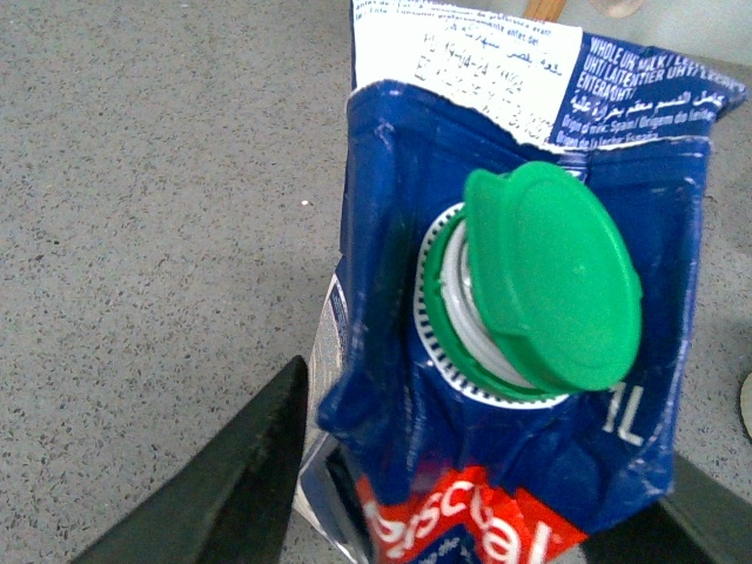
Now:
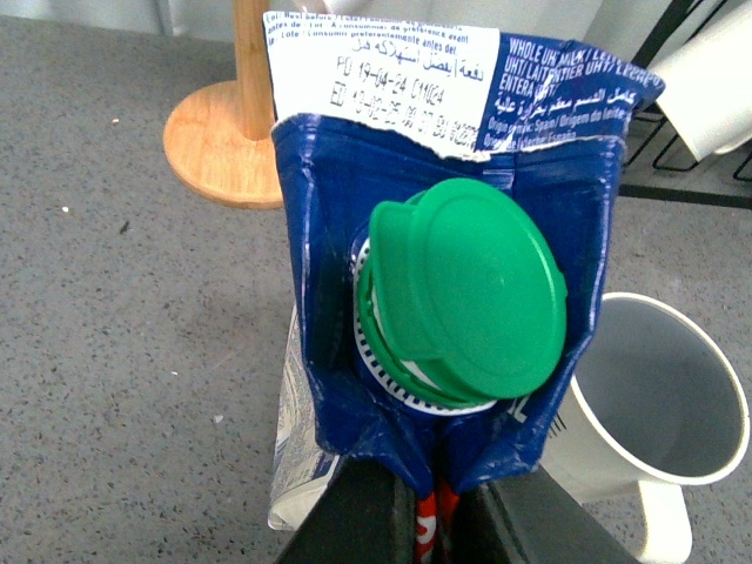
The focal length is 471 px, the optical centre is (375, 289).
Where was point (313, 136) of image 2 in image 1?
moved
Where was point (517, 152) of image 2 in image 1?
moved
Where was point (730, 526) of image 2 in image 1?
out of view
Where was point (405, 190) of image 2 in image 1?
moved
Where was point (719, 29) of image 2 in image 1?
out of view
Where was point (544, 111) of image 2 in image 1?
moved
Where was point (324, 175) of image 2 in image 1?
moved
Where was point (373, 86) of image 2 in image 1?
moved
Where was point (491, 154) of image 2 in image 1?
moved
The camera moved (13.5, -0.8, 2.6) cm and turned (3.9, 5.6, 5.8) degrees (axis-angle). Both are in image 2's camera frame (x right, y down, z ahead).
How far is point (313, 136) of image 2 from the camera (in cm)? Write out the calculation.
Match in image 1: it moved, so can't triangulate
Depth ≈ 7.1 cm
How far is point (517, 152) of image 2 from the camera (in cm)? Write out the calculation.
Match in image 1: it moved, so can't triangulate
Depth ≈ 8.1 cm
